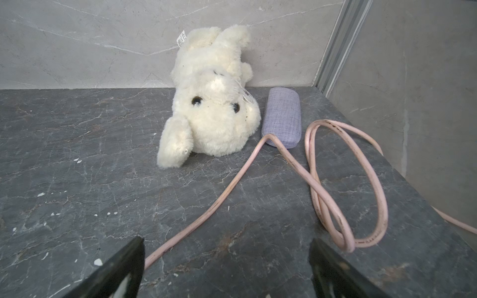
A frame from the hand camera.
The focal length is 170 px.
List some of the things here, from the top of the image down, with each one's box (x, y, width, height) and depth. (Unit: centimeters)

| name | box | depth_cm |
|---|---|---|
| white plush toy | [157, 25, 104, 143] | 20.8 |
| purple fabric case | [262, 87, 40, 62] | 26.5 |

